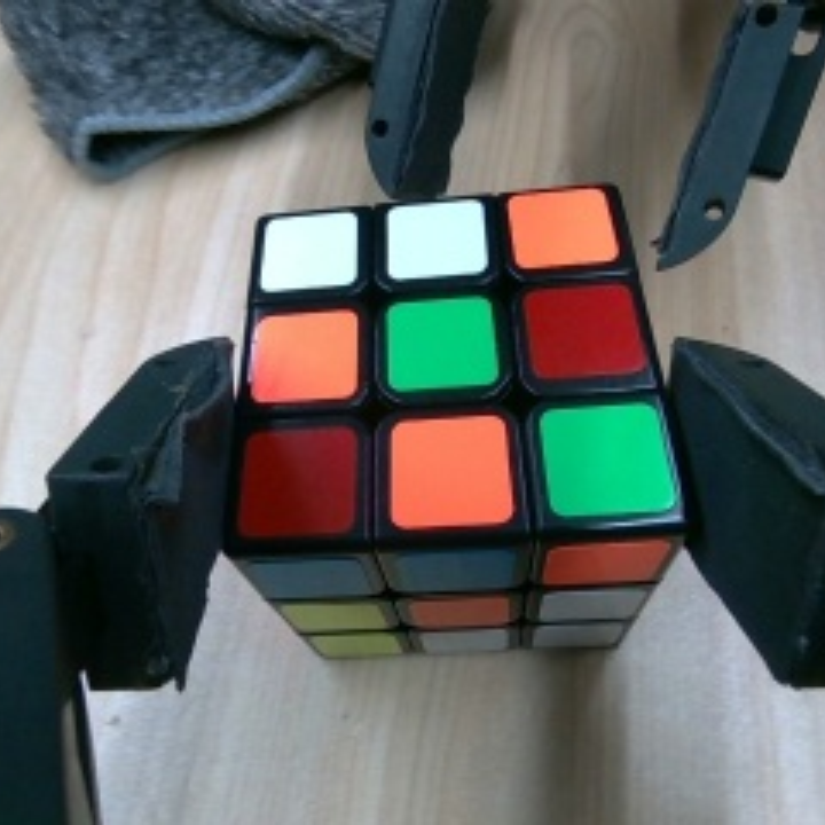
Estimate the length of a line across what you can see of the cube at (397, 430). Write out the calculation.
Physical size ≈ 5.0 cm
Endpoints: (234, 442), (666, 411)
Size in pixels = √((666 − 234)² + (442 − 411)²) = 433 px
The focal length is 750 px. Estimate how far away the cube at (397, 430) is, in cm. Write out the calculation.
Distance from the camera = focal length × physical size / size in pixels = 750 × 5.0 / 433 = 8.7 cm
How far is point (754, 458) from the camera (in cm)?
7.4
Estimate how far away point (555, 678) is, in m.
0.130
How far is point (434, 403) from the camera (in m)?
0.088
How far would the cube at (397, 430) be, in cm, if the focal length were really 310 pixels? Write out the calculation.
Distance from the camera = focal length × physical size / size in pixels = 310 × 5.0 / 433 = 3.6 cm
